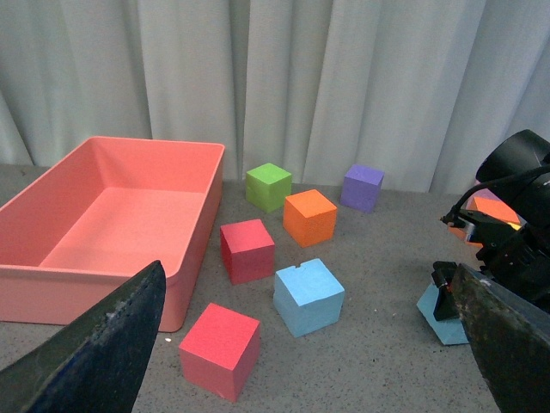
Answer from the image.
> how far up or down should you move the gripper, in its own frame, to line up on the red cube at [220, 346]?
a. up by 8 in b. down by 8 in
b.
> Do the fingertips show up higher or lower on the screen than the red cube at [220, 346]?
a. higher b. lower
a.
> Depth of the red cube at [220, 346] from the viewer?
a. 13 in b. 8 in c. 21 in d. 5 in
a.
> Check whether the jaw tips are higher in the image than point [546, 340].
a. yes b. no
a.
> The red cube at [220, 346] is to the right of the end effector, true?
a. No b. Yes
a.
